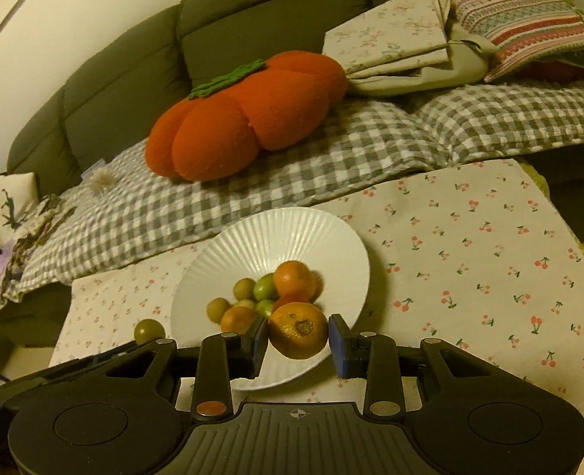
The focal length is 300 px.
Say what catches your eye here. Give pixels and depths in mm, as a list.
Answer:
- cherry-print cloth [477, 254]: 263 mm
- white ribbed plate [282, 234]: 347 mm
- orange pumpkin-shaped cushion [243, 114]: 374 mm

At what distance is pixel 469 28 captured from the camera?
38.4cm

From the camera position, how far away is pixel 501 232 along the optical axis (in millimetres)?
264

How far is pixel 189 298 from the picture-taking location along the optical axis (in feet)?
1.050

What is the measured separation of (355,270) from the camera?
0.882 feet

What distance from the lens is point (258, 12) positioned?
675 millimetres

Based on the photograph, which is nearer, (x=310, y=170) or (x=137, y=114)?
(x=310, y=170)

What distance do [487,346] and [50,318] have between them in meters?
1.053

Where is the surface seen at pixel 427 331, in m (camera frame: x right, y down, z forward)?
(0.120, 0.082, 0.233)

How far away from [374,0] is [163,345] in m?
0.929

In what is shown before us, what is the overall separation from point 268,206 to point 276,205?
11mm

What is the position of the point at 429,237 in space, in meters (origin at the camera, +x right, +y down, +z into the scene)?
(0.152, -0.002, 0.304)

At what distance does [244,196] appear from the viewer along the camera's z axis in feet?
1.382

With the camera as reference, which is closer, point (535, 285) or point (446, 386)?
point (446, 386)

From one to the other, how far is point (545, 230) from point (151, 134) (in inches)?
22.79

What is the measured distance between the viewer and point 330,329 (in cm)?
12.6

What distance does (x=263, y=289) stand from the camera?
11.82 inches

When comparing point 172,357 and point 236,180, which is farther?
point 236,180
